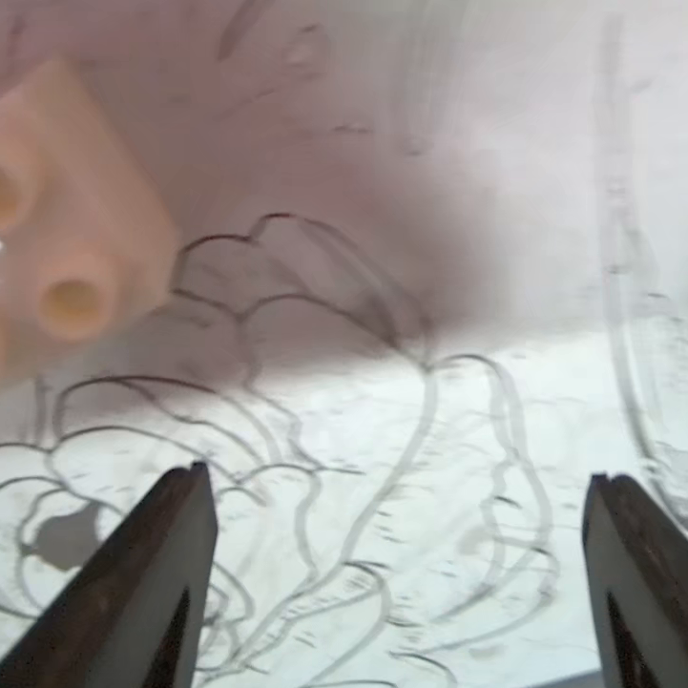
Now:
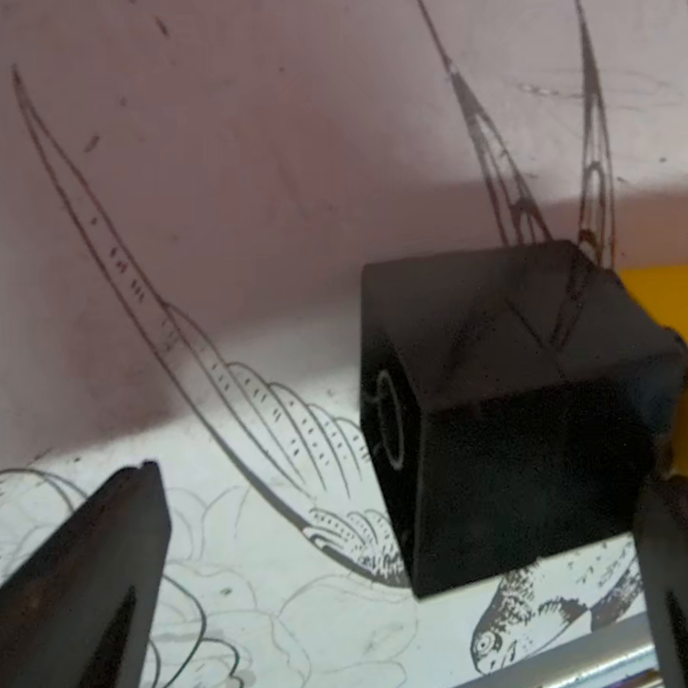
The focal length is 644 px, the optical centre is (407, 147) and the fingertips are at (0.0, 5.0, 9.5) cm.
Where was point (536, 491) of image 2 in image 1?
out of view
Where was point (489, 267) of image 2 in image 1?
out of view
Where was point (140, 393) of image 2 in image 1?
[585, 307]
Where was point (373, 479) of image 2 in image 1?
out of view
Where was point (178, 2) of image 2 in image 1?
out of view
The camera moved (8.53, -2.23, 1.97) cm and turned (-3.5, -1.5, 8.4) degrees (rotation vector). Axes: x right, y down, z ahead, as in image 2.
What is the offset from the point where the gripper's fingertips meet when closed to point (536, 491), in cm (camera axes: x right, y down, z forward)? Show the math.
Same point in image 1: out of view, so can't triangulate
Depth by eye ≈ 8.8 cm
Right of the camera ≈ 1.8 cm
Down from the camera ≈ 4.4 cm
Offset = (right, down, depth) - fingertips = (1.8, 4.4, 8.8) - (0.0, 5.0, 9.5) = (1.8, -0.6, -0.7) cm
Between the fingers? yes
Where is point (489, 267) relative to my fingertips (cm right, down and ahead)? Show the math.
Same point in image 1: out of view, so can't triangulate
Depth by eye ≈ 10.5 cm
Right of the camera ≈ 1.3 cm
Down from the camera ≈ 1.8 cm
Offset = (right, down, depth) - fingertips = (1.3, 1.8, 10.5) - (0.0, 5.0, 9.5) = (1.3, -3.2, 1.0) cm
Between the fingers? no
